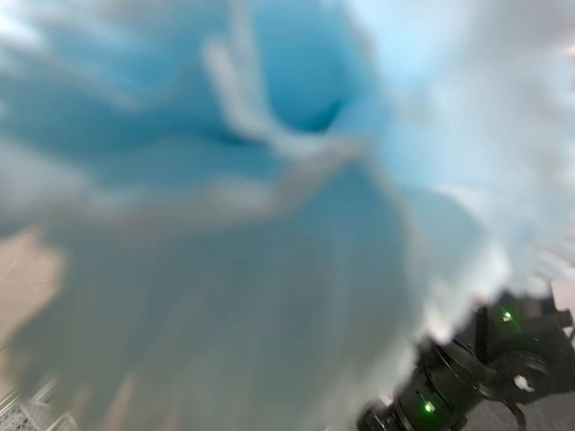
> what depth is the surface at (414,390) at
13.0 inches
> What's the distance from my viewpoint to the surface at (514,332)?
9.7 inches
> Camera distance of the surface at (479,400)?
11.5 inches
